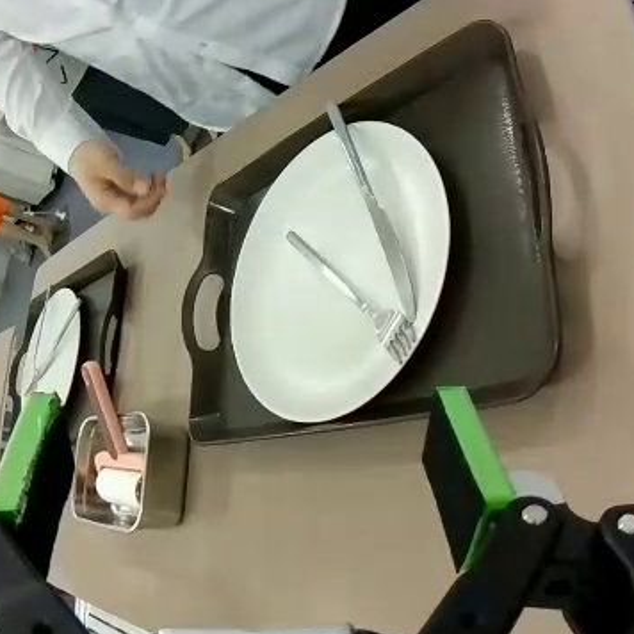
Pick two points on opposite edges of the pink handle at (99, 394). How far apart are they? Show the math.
True span ≈ 10.6 cm
Edge pixels: (89, 363), (120, 454)
Span in pixels = √((120 − 89)² + (454 − 363)²) = 96 px
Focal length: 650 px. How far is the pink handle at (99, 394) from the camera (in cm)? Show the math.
Distance from the camera = focal length × true span / span in pixels = 650 × 10.6 / 96 = 71.8 cm
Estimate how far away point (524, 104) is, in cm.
42.8
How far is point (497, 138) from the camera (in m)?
0.458
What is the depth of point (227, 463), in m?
0.596
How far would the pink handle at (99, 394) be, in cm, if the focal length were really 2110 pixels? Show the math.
Distance from the camera = focal length × true span / span in pixels = 2110 × 10.6 / 96 = 233.0 cm
